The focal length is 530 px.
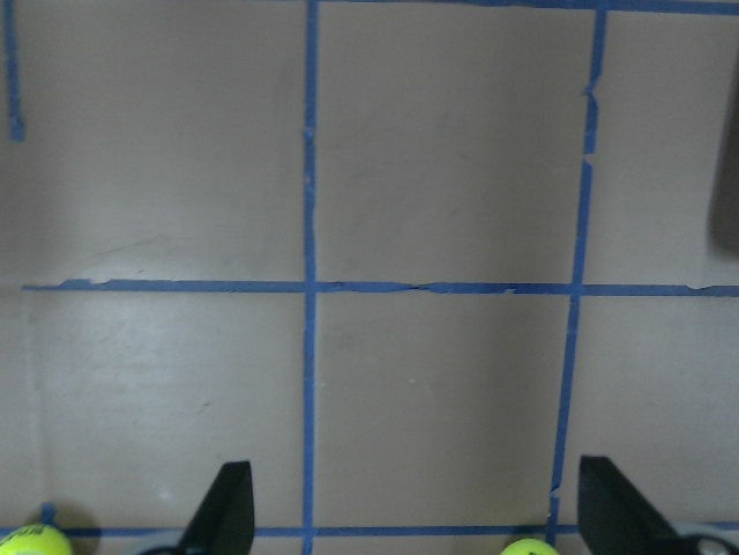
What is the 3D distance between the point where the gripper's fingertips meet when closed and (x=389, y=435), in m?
0.346

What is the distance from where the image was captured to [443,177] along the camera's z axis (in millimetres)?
452

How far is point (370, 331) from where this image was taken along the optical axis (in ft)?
1.556

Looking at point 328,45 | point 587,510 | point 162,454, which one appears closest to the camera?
point 587,510

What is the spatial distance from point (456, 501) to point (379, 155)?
13.01 inches

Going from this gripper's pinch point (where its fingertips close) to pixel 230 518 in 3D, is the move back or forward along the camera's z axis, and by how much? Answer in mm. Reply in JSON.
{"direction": "back", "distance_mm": 37}

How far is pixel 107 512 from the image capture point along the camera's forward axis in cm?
49.6

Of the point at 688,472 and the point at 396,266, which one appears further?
the point at 688,472

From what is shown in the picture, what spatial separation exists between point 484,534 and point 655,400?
20.7 cm

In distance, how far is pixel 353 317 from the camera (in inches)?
18.56

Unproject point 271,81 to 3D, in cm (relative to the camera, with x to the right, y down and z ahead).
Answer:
(-8.5, -15.6, 43.2)

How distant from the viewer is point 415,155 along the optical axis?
0.448 metres

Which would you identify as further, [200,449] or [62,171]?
[200,449]

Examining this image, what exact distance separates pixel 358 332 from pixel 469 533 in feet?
0.753

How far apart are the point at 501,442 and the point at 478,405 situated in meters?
0.044

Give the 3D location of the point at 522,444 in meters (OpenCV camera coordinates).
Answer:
(0.137, 0.160, 0.501)

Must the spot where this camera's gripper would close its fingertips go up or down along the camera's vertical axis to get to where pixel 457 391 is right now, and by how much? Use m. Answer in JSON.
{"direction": "down", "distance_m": 0.047}

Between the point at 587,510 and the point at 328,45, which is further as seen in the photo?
the point at 328,45

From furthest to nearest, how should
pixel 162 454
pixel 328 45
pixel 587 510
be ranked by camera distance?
pixel 162 454 → pixel 328 45 → pixel 587 510

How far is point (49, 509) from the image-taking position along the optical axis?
19.42 inches

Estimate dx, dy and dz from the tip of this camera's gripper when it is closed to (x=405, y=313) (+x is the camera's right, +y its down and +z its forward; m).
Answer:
(0.015, -0.025, 0.313)

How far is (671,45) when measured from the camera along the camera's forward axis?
1.446ft

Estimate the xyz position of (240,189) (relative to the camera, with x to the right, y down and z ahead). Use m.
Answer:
(-0.114, -0.071, 0.447)

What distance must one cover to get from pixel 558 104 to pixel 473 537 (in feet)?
1.334

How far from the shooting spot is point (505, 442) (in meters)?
0.500

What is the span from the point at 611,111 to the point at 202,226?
0.358 m

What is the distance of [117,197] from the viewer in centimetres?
44.4
